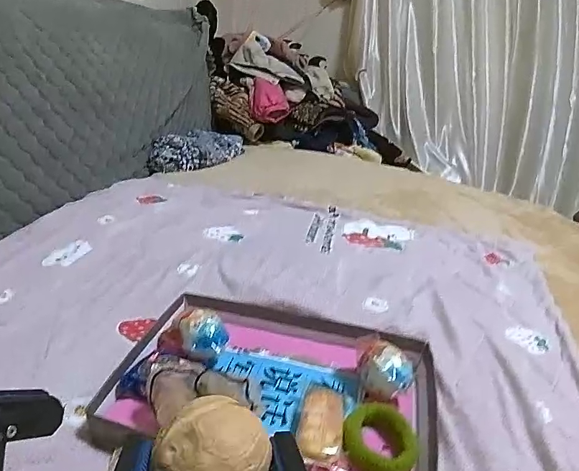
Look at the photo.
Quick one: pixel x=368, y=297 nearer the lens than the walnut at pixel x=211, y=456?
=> no
